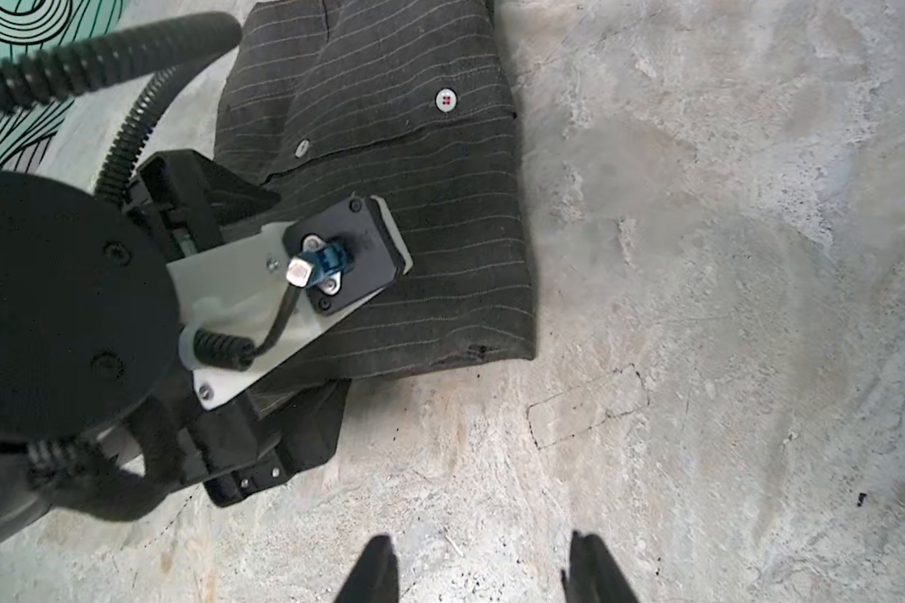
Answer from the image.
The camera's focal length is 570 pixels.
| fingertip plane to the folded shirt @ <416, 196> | 23.7 centimeters. |
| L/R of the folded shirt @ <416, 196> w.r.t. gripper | Left. |
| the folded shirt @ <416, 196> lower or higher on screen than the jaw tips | Higher. |
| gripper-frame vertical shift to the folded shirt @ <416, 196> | Down by 3.8 centimeters. |
